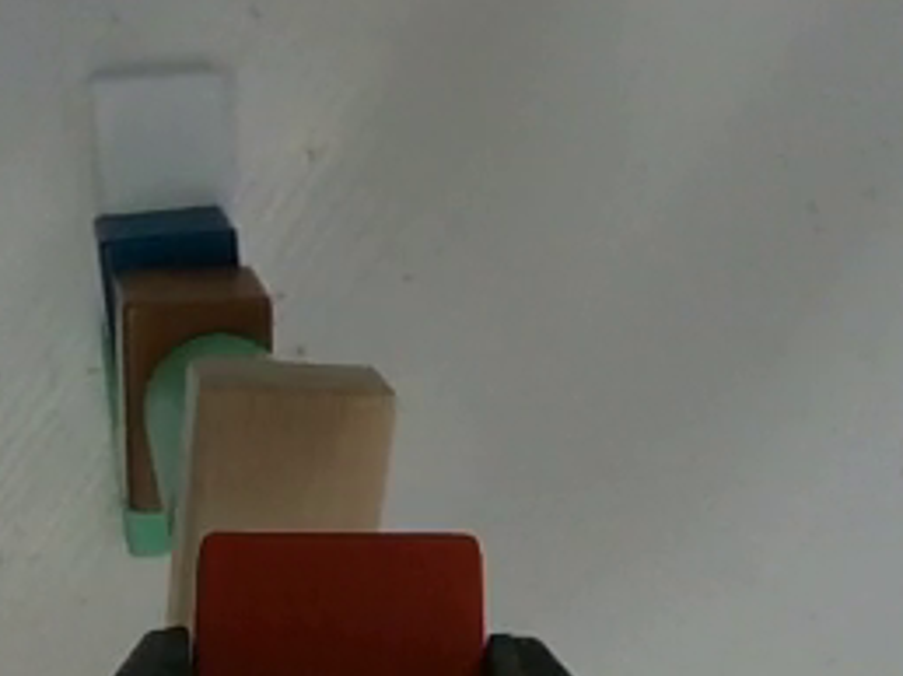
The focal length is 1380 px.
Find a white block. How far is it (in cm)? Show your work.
Position in the image: (166, 120)
Endpoints: (99, 143), (232, 135)
Apparent span = √((232 − 99)² + (143 − 135)²) = 133 px
Real span ≈ 3.1 cm
Depth = focal length × real span ÷ apparent span = 1380 × 3.1 ÷ 133 = 32.2 cm
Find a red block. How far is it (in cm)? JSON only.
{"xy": [334, 639], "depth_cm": 14.1}
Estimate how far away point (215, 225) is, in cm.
30.3
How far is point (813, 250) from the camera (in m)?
0.380
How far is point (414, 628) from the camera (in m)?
0.142
